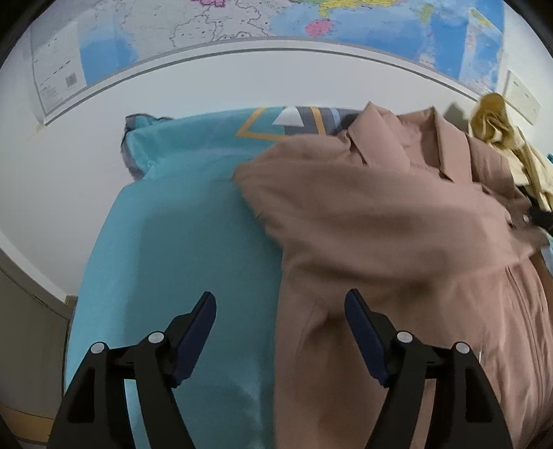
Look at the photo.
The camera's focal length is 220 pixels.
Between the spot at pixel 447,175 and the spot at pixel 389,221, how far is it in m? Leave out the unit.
0.183
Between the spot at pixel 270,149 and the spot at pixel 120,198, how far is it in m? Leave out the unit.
0.205
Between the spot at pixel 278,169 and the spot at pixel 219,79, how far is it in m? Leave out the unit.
0.182
